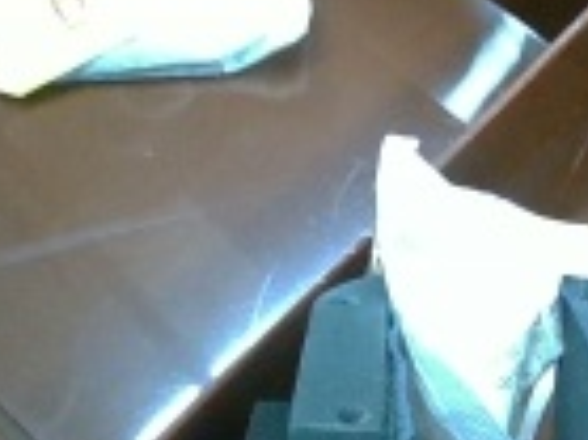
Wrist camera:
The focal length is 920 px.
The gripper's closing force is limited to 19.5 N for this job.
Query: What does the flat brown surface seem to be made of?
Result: Wood
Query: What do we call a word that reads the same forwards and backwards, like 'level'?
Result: A word that reads the same both ways is called a palindrome.
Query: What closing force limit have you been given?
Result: Your closing force limit is 19.5 N.
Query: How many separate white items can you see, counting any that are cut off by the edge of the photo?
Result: Two
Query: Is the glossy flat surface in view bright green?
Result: No, it's brown.
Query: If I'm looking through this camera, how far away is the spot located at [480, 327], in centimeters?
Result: Around 9.6 centimeters.
